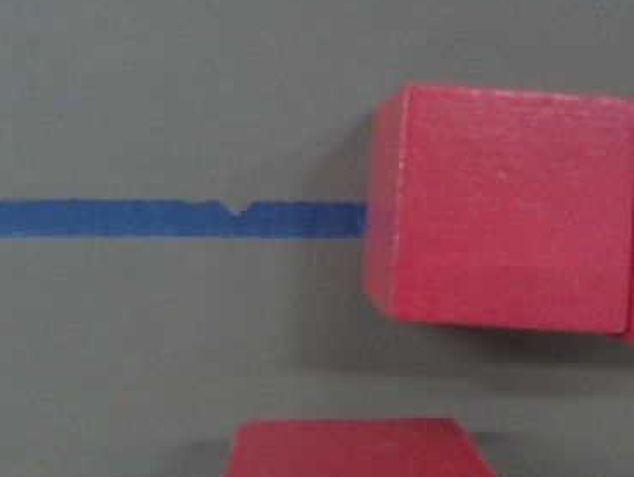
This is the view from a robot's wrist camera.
Measured from the camera, pixel (310, 391) is 219mm away.
The range from the camera to pixel (479, 282) is 170mm.
The estimated depth of pixel (391, 403) from the camera is 220mm.
Pixel (164, 431) is at a depth of 217mm.
Measured from the camera, pixel (45, 106) is 209mm away.
By my estimate, pixel (42, 68) is 209mm from the camera.
Along the camera's viewing axis, pixel (0, 21) is 207mm out.
